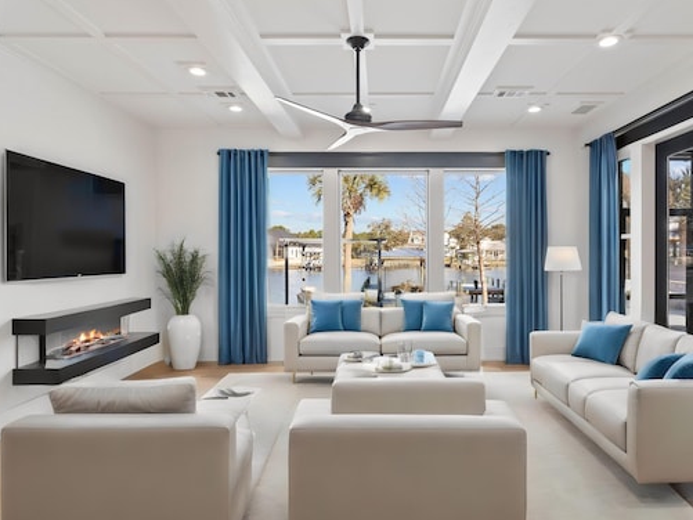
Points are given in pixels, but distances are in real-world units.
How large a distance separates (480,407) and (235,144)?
465cm

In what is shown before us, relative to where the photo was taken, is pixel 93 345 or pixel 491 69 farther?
pixel 93 345

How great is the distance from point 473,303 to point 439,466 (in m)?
4.86

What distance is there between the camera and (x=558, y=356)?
4.58 meters

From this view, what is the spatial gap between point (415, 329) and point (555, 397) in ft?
6.45

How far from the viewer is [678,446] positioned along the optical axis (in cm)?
273

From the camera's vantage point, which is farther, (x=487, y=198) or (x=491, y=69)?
(x=487, y=198)

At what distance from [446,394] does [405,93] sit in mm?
3049

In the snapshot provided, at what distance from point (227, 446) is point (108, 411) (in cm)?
57

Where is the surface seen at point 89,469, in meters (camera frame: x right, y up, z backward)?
(-1.00, -0.81, -2.16)

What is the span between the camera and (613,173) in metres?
5.47

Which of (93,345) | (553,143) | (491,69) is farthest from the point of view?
(553,143)

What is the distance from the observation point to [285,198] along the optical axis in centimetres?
684

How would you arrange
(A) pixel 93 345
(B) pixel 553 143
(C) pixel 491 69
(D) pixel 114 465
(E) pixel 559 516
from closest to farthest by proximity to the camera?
1. (D) pixel 114 465
2. (E) pixel 559 516
3. (C) pixel 491 69
4. (A) pixel 93 345
5. (B) pixel 553 143

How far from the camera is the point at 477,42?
11.4 ft

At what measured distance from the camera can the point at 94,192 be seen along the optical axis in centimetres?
514

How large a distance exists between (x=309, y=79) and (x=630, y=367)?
3.57 metres

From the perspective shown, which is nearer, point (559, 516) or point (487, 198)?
point (559, 516)

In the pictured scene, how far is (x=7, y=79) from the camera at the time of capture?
13.4ft

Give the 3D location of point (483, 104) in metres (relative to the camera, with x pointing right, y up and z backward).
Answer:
(1.42, 1.61, -5.41)

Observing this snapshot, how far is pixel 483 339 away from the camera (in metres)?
6.59

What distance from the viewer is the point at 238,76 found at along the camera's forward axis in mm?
4241

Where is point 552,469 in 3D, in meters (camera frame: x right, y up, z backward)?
(1.25, -1.27, -3.18)
